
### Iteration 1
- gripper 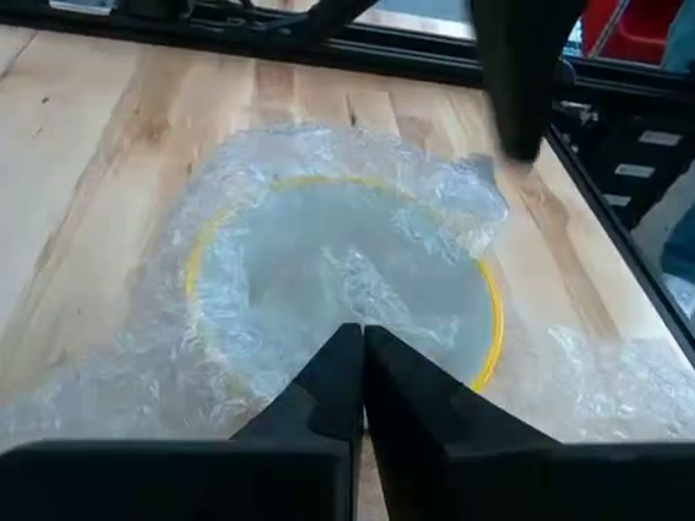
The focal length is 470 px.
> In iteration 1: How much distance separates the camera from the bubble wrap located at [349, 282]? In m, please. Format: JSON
{"estimate_m": 0.127}
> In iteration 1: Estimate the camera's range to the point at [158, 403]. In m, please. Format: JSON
{"estimate_m": 0.184}

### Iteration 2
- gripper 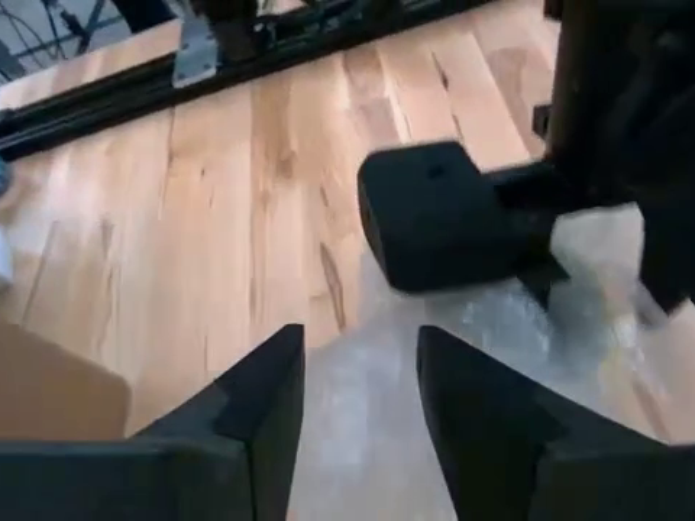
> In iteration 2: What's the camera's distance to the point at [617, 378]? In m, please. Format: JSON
{"estimate_m": 0.254}
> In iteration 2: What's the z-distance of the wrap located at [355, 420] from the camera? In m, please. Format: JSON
{"estimate_m": 0.276}
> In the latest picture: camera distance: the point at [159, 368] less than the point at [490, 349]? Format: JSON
{"estimate": false}
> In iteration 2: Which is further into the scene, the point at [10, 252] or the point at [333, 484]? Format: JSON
{"estimate": "point at [10, 252]"}
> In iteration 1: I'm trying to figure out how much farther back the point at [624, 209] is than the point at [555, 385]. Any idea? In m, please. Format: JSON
{"estimate_m": 0.343}
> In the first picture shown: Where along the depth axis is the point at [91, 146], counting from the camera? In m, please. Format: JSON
{"estimate_m": 0.300}
